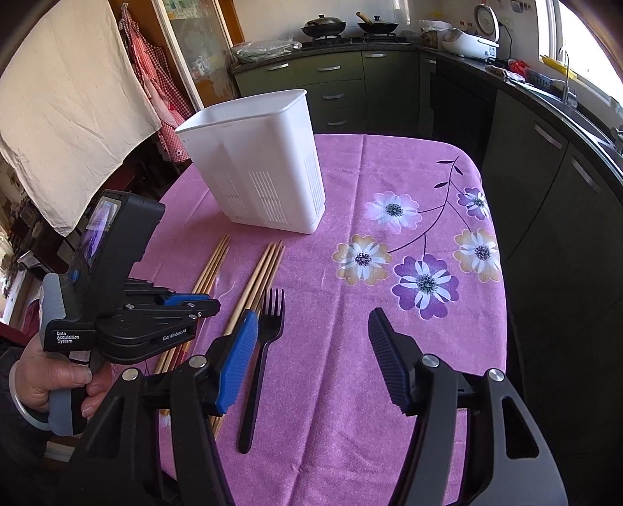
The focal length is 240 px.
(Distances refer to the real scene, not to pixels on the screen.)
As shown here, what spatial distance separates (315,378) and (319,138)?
415 mm

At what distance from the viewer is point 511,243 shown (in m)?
0.691

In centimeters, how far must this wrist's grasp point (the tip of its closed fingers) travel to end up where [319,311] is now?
10.4

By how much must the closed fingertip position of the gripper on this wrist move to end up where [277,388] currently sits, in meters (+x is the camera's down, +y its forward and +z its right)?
(0.084, 0.065, -0.030)

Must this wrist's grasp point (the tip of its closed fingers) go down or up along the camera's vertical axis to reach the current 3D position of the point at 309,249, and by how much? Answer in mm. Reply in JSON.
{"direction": "up", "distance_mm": 45}

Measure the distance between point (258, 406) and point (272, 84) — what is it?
1.776 meters

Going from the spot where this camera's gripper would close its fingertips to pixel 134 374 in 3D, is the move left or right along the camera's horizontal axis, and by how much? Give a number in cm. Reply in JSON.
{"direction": "left", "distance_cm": 6.3}

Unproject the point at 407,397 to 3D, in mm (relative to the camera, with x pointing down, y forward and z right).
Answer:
(45, 63, 31)

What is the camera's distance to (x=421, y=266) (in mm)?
236

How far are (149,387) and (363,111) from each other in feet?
6.132

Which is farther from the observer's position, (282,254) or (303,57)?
(303,57)

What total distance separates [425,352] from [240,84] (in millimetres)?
1822

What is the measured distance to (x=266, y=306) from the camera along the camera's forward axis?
0.242 meters

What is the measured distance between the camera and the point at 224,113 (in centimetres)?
23.3

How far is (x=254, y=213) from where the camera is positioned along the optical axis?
0.946 ft

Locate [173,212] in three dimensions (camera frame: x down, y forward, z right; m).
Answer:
(-0.083, 0.392, -0.253)

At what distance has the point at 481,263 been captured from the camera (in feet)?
0.718

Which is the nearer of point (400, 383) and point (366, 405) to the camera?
point (400, 383)

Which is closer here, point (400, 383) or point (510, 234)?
point (400, 383)

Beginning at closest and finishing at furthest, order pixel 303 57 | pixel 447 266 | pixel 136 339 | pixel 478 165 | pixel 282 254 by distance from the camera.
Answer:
pixel 136 339
pixel 447 266
pixel 282 254
pixel 478 165
pixel 303 57

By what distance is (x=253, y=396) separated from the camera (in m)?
0.190

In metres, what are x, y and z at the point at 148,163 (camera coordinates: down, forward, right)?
(-0.847, 1.705, -1.461)

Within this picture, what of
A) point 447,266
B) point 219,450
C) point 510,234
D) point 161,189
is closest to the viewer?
point 219,450

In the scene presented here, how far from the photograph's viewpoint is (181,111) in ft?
3.120

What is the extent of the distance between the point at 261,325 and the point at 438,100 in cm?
148.5

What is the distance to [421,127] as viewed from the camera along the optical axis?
1.475m
